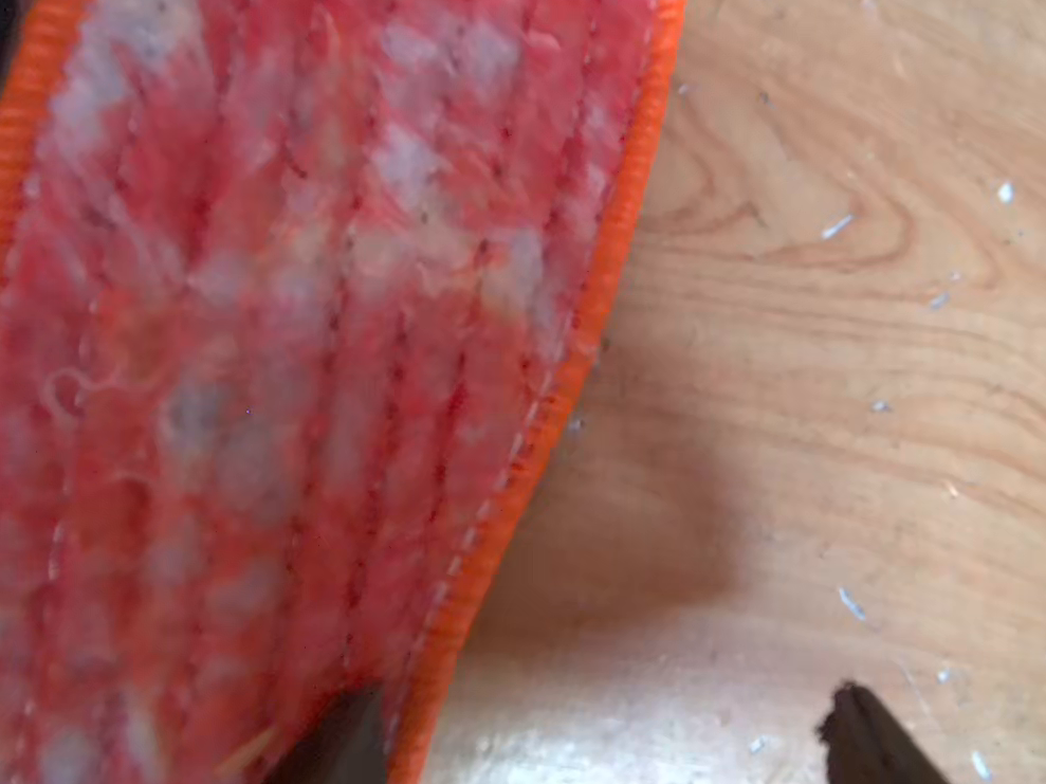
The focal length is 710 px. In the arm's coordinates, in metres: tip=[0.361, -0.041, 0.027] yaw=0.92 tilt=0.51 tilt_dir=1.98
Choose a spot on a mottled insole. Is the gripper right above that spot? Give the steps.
Mottled insole: at (317, 199)
Where the gripper would land: (576, 681)
Offset right in the picture ≈ -0.035 m
Offset up in the picture ≈ 0.065 m
Picture right, in the arm's axes = (cos(yaw), sin(yaw)) = (cos(0.92), sin(0.92)) = (0.606, 0.796)
Picture up, in the arm's axes = (-sin(yaw), cos(yaw)) = (-0.796, 0.606)
Move = offset right × picture right + offset up × picture up = -0.035 × (0.606, 0.796) + 0.065 × (-0.796, 0.606) = (-0.073, 0.012) m
New position = tip + move = (0.361, -0.041) + (-0.073, 0.012) = (0.288, -0.029) m
Length of the move = √((-0.073)² + 0.012²) = 0.074 m
Lined up (within 0.02 m)? 0.074 ≥ 0.02, so no
